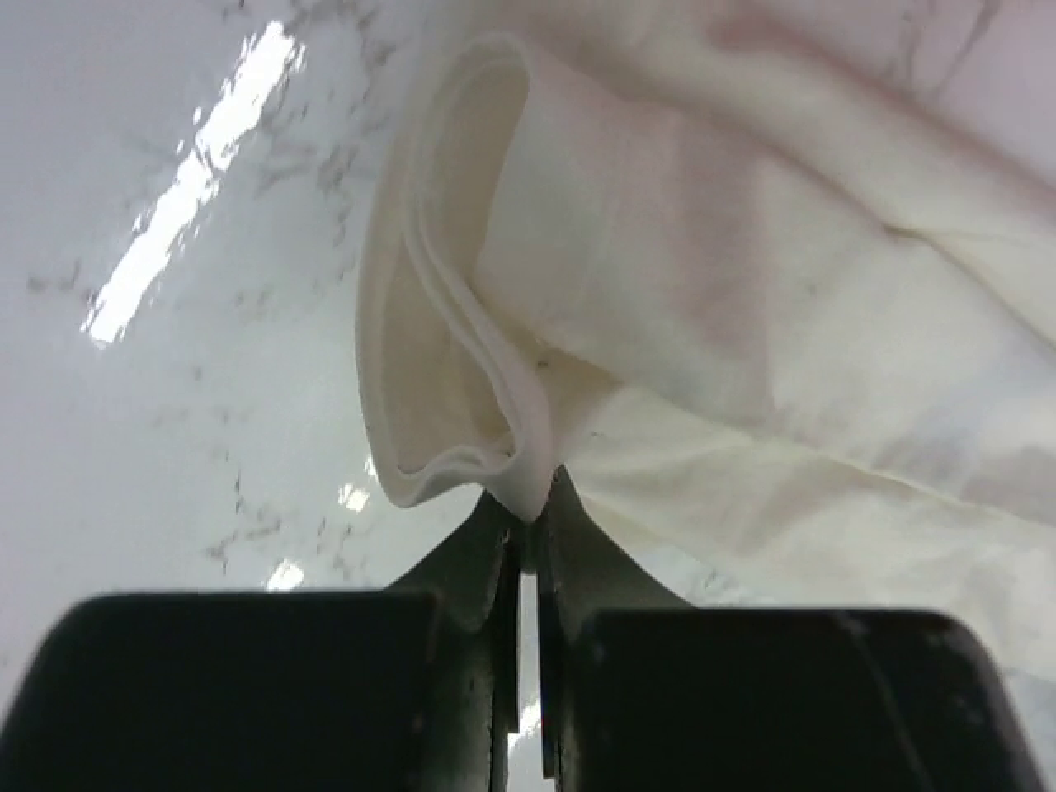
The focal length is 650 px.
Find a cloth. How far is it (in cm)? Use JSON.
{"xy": [680, 264], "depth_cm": 16.9}
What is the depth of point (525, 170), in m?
0.151
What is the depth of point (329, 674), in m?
0.031
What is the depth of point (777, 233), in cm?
17.3
